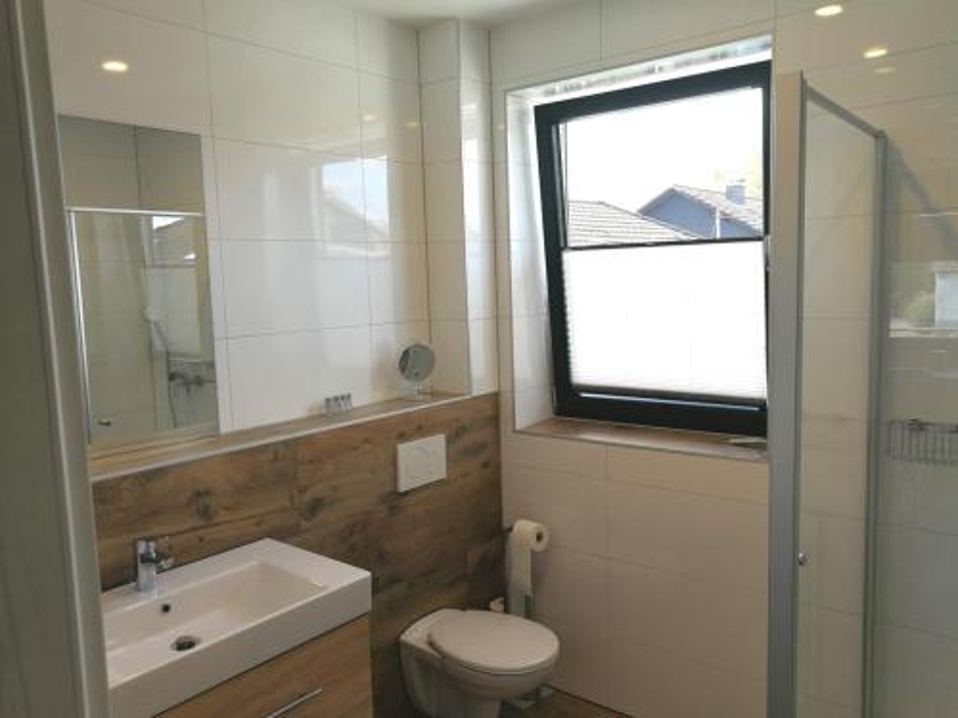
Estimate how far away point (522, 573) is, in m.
2.695
